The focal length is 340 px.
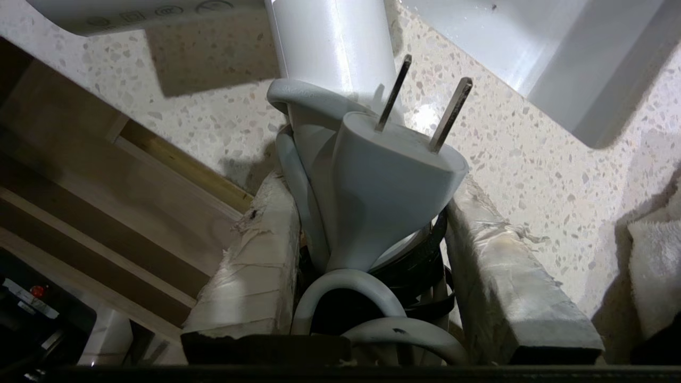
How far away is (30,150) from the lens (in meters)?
0.683

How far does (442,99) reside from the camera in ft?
0.641

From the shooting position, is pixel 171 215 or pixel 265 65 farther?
pixel 171 215

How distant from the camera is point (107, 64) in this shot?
17.8 cm

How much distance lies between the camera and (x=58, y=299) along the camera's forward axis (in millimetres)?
706

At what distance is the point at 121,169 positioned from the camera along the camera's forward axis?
2.282 feet

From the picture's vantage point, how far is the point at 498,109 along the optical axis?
20.4 cm

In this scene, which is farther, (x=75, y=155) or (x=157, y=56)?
(x=75, y=155)

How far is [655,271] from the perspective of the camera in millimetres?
179

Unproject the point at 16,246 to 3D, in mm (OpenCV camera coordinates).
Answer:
(-505, 80, 530)

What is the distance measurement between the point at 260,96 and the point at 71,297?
786 mm

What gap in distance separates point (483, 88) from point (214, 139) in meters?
0.156

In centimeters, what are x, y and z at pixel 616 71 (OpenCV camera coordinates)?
(18.3, -8.2, 23.1)

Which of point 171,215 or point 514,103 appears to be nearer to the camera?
point 514,103

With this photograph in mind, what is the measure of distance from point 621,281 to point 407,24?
0.653ft

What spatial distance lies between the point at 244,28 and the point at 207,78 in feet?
0.111

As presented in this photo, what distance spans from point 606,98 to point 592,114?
13mm

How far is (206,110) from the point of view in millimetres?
184

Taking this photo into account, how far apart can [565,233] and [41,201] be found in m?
0.814

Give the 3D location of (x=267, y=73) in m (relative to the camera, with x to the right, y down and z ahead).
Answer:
(-0.041, -0.066, 0.187)

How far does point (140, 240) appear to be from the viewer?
2.289 ft
